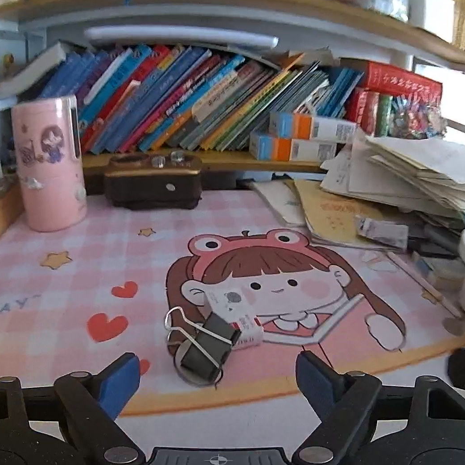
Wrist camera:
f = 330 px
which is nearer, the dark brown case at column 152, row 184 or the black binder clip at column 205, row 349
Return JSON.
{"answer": "black binder clip"}
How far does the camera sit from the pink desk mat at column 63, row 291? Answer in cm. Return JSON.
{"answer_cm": 28.2}
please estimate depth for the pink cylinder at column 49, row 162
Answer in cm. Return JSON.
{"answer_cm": 32.6}
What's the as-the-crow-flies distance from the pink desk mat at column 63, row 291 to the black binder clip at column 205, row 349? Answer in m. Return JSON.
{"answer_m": 0.155}
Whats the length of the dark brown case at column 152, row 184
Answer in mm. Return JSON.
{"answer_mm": 127}
